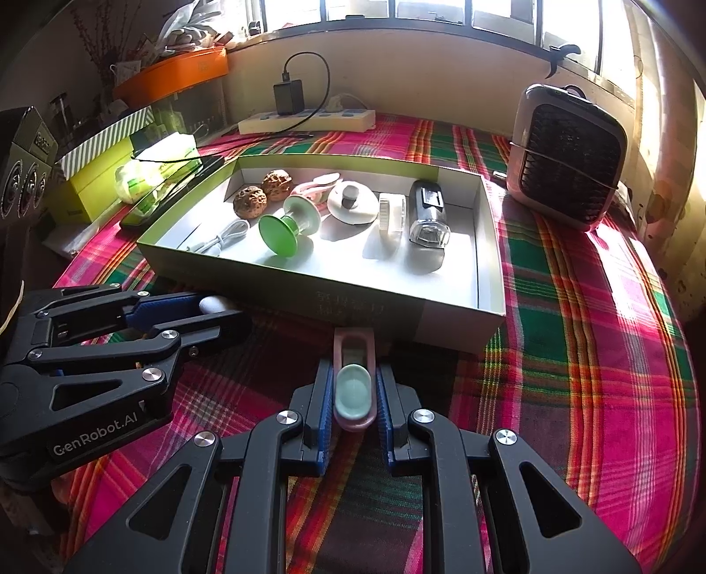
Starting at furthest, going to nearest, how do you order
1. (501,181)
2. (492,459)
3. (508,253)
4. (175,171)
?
(175,171), (501,181), (508,253), (492,459)

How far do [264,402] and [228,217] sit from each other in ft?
0.577

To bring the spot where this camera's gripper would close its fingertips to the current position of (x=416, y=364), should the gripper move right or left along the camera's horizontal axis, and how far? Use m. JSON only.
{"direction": "right", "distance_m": 0.032}

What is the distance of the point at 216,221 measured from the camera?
0.724 feet

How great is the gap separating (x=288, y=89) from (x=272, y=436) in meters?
0.499

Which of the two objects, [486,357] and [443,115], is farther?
[443,115]

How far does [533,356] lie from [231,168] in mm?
302

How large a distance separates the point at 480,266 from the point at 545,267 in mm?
67

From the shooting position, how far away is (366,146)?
0.320m

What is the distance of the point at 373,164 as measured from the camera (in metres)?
0.214

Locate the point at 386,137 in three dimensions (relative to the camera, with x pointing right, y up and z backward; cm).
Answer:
(5.2, 23.5, -35.2)

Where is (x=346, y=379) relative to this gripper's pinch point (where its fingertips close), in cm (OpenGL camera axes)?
(-0.3, 0.4, 2.5)

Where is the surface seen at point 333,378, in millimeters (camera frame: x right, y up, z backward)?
(-7, -33, -106)

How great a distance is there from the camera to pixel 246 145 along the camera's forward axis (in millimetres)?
371

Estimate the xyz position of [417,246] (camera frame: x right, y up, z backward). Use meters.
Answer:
(0.047, 0.035, -0.186)

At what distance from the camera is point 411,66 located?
36.4 centimetres

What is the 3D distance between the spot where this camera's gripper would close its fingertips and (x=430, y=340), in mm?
42

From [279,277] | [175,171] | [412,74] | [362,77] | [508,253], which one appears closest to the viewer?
[279,277]

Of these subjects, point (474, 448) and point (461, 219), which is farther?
point (461, 219)

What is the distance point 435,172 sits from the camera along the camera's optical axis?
20.2 cm

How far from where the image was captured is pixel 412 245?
187 millimetres

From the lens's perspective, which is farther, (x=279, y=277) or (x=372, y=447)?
(x=279, y=277)

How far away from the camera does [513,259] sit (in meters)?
0.179

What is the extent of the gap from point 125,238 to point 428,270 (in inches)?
12.82

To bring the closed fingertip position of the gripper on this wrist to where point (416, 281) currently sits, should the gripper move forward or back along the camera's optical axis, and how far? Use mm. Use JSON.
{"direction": "forward", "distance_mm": 36}

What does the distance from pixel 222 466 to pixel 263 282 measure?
0.095m

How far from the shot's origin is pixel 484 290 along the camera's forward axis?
14.5 cm
